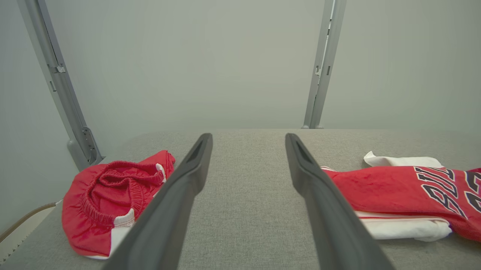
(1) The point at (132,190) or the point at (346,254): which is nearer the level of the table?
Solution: point at (132,190)
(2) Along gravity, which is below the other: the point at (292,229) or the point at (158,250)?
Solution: point at (292,229)
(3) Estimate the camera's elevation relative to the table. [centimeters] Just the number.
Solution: 23.1
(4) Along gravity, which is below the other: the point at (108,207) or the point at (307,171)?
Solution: point at (108,207)
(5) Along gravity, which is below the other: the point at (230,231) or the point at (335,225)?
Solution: point at (230,231)
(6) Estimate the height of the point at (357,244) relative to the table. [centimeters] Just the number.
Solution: 17.7
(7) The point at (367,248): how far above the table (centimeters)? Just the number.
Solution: 17.7
